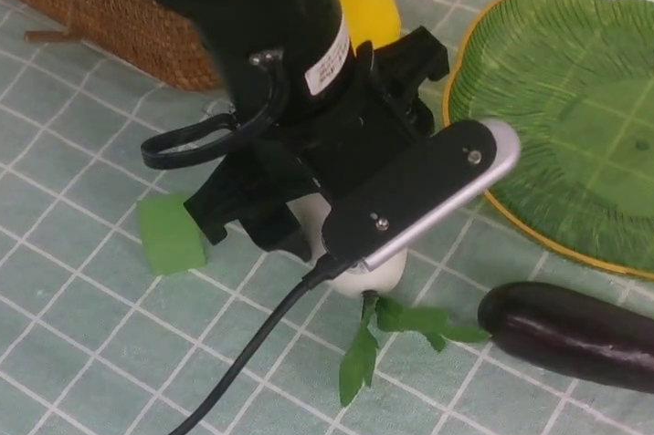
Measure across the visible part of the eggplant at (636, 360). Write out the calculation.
True size ~ 3.9 cm
Endpoints: (627, 389), (651, 318)
Size in pixels = sqrt((651 - 627)**2 + (389 - 318)**2) = 75 px
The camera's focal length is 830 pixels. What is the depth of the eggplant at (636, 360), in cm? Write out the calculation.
Distance = focal length * true size / size in pixels = 830 * 3.9 / 75 = 43.2 cm
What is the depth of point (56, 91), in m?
0.607
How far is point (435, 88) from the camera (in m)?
0.565
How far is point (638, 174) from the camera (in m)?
0.517
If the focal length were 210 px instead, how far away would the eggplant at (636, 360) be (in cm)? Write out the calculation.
Distance = focal length * true size / size in pixels = 210 * 3.9 / 75 = 10.9 cm
